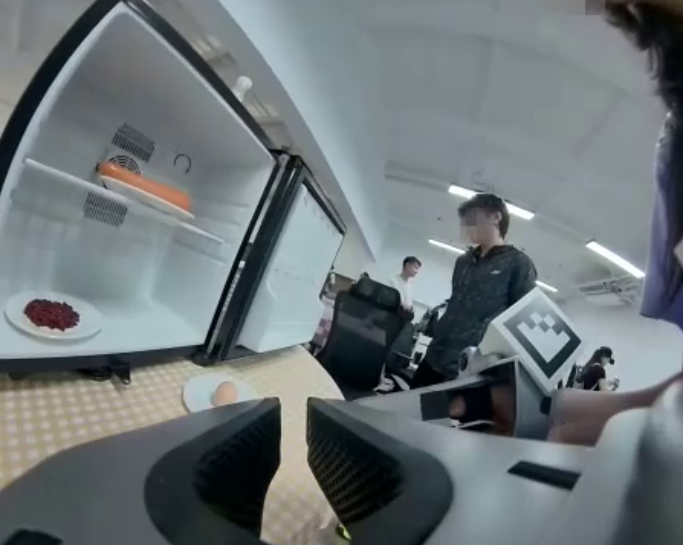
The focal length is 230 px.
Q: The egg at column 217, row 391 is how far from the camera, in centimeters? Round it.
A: 32cm
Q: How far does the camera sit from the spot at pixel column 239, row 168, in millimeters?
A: 451mm
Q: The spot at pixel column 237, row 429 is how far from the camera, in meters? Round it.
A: 0.07m
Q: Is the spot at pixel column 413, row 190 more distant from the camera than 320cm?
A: Yes
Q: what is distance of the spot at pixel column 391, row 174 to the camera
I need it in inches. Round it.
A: 168in
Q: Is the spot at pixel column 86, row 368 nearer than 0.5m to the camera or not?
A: Yes
